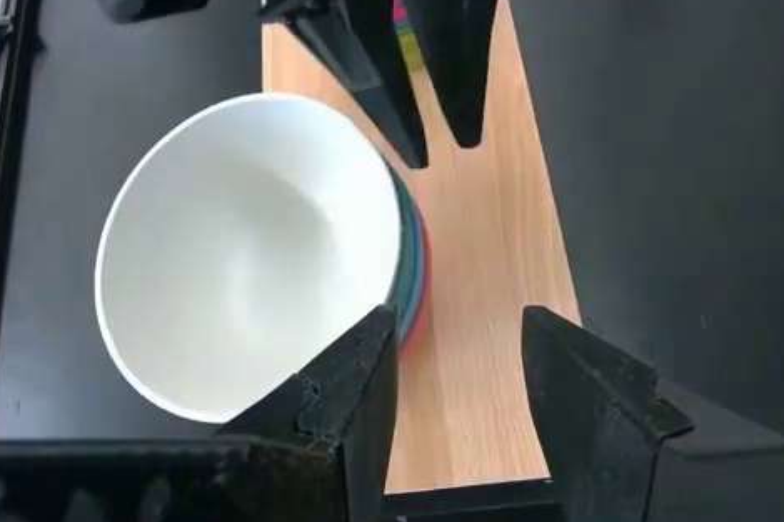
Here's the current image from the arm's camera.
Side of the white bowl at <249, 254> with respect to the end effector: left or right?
left
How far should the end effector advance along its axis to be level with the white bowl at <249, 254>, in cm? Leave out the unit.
18.4
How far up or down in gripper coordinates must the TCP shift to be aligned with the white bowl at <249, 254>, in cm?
5.9 down
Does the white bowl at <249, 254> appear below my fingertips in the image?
no
